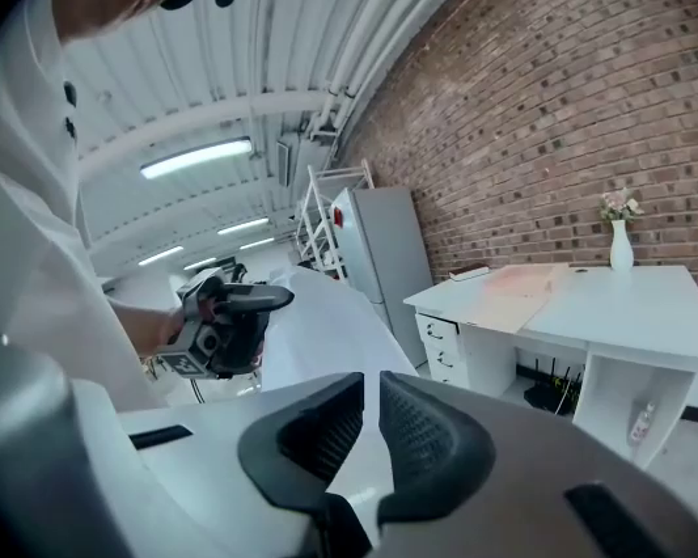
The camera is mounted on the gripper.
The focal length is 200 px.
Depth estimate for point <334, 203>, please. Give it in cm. Close to 169.9 cm.
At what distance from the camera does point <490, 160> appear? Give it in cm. Roughly 92.0 cm from the viewpoint.
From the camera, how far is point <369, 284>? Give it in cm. Its depth is about 158.9 cm.
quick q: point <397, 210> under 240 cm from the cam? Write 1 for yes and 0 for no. 1
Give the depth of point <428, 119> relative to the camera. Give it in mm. Looks like 1204 mm.
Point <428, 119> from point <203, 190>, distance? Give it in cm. Best guess: 425.6 cm.
